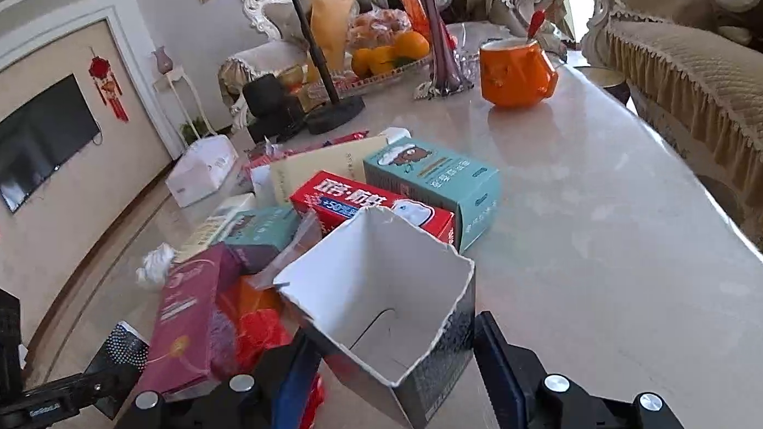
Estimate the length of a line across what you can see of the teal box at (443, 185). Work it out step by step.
Physical size ≈ 9.4 cm
Opposite edges: (389, 144), (492, 221)
Apparent size = √((492 - 389)² + (221 - 144)²) = 129 px
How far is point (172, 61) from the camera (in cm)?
258.5
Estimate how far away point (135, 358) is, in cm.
18.0
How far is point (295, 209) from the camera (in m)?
0.220
